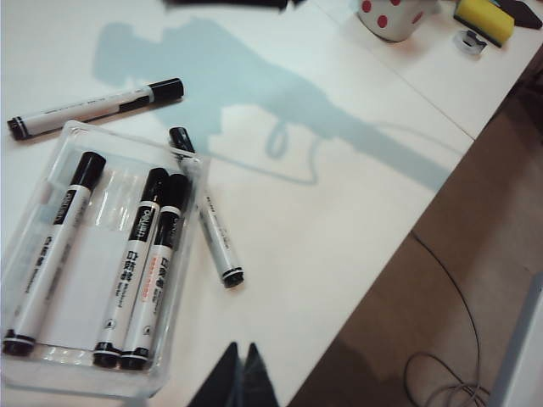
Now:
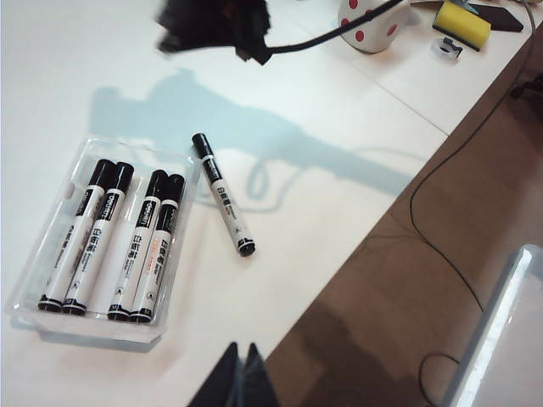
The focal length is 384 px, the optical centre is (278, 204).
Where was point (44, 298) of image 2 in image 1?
[11, 333]
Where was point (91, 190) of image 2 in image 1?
[73, 191]
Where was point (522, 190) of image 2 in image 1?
[511, 190]
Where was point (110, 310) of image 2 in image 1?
[97, 350]
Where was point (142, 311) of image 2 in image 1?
[137, 351]
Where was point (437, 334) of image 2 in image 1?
[423, 334]
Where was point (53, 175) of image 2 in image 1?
[26, 168]
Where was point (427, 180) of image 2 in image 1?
hidden
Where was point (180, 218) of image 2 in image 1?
[184, 229]
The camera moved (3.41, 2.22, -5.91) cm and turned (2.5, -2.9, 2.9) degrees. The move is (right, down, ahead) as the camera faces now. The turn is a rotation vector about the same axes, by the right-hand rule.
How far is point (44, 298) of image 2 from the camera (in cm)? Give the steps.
Match in image 1: (11, 333)
Lens distortion: small
Corrected for the turn = (11, 333) rotated by (-2.5, 2.9, -2.9) degrees = (42, 360)
Parallax in y = 360 − 298 = 62 px
Pixels from centre = 360 − 204 = 156 px
Depth = (focal length × move down − pixels from centre × move ahead) ÷ parallax = (384 × 2.22 − 156 × (-5.91)) ÷ 62 = (852.48 − (-921.96)) ÷ 62 = 1774.44 ÷ 62 = 28.6 cm
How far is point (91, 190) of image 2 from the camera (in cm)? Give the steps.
Match in image 1: (73, 191)
Lens distortion: small
Corrected for the turn = (73, 191) rotated by (-2.5, 2.9, -2.9) degrees = (97, 218)
Parallax in y = 218 − 190 = 28 px
Pixels from centre = 218 − 204 = 14 px
Depth = (focal length × move down − pixels from centre × move ahead) ÷ parallax = (384 × 2.22 − 14 × (-5.91)) ÷ 28 = (852.48 − (-82.74)) ÷ 28 = 935.22 ÷ 28 = 33.4 cm
